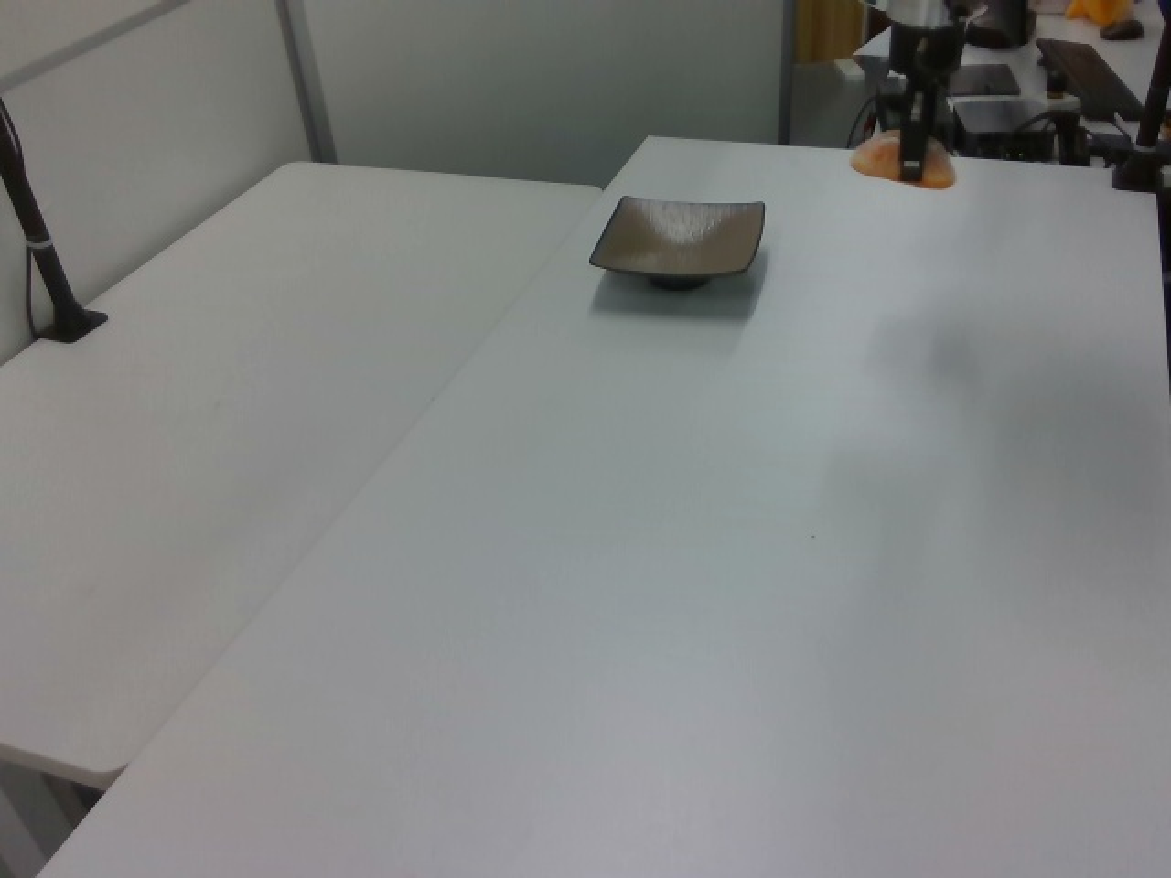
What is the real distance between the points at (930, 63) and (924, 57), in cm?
0.8
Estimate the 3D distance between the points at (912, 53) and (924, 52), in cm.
1.3
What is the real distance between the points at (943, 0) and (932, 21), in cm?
2.1
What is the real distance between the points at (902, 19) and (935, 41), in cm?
4.1
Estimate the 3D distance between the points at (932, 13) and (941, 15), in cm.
0.9
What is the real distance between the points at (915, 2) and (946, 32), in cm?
5.3
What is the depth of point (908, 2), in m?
1.129
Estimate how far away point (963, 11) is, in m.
1.119
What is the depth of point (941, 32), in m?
1.154
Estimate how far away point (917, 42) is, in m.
1.154
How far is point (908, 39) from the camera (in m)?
1.157
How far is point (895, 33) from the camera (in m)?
1.169
